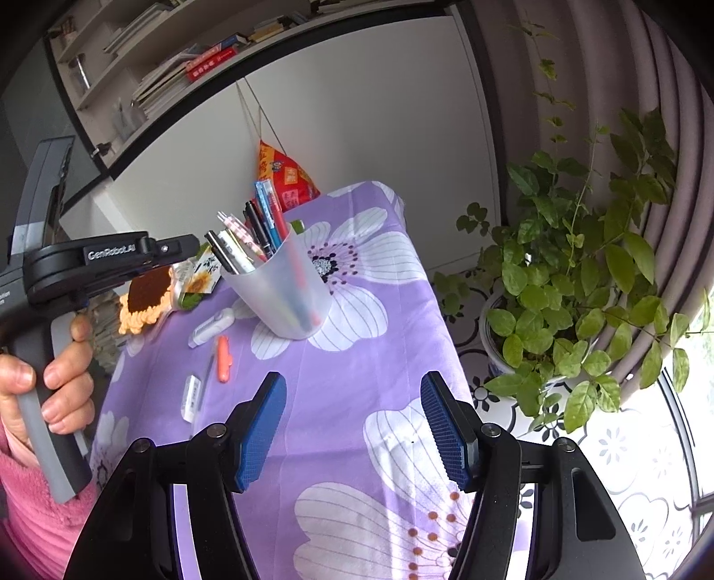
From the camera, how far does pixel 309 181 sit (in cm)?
55.3

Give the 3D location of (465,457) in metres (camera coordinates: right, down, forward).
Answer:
(0.032, 0.045, 0.067)

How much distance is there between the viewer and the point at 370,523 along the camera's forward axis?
0.449ft

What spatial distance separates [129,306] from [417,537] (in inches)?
22.36

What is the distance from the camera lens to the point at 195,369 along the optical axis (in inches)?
11.66

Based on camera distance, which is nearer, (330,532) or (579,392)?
(330,532)

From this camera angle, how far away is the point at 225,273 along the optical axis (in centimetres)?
22.2

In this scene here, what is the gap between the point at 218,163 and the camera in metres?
0.570

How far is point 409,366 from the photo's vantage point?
0.680ft

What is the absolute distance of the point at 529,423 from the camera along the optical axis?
54.1 cm

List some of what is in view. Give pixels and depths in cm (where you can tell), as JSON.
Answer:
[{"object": "orange cutter", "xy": [222, 353], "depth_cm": 28.2}, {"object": "potted green plant", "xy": [580, 277], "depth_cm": 32.6}, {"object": "white eraser", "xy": [191, 397], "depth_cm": 25.3}, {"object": "clear pen", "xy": [209, 371]}, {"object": "frosted plastic pen cup", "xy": [285, 299], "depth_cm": 22.9}, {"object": "metal utility knife", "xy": [220, 257], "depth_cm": 22.3}]

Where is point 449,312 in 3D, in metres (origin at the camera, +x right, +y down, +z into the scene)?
(0.213, 0.017, 0.595)

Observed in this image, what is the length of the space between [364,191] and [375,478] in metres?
0.413

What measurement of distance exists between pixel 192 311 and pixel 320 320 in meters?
0.258

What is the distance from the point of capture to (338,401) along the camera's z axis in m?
0.209

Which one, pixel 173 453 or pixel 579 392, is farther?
pixel 579 392

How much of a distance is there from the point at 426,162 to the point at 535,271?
440 mm

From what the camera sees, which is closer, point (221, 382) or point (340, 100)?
point (221, 382)
